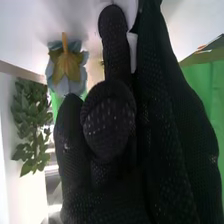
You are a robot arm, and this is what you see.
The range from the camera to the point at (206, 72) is 43.3 inches.
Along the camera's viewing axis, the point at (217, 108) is 41.5 inches out.
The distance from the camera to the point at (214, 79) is 43.3 inches.
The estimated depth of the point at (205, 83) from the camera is 43.4 inches.
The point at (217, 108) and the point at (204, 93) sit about 5.0 inches from each other.
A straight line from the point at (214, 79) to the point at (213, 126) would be 10.4 inches long.
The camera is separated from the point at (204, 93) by 43.4 inches.
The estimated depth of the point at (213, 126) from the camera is 41.5 inches.
